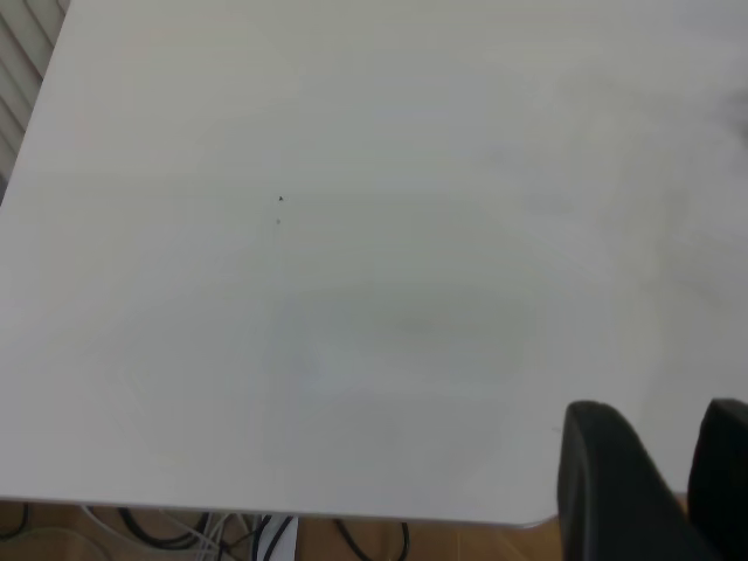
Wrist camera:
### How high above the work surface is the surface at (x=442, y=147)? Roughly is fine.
about 0 millimeters

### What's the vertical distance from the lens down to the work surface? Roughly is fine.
about 465 millimeters

